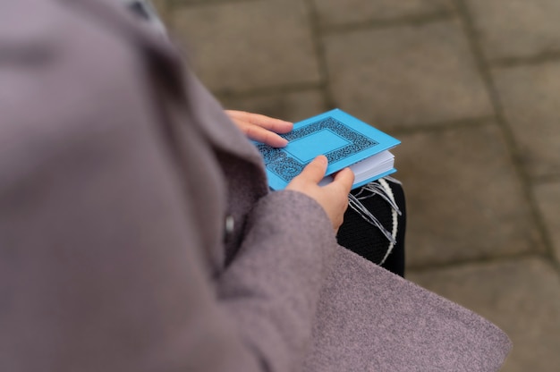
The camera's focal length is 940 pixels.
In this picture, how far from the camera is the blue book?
roughly 1111mm

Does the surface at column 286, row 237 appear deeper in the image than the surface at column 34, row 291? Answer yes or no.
yes

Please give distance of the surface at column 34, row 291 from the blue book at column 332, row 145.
roughly 499mm

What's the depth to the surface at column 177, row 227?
roughly 712mm

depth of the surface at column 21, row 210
roughly 673mm

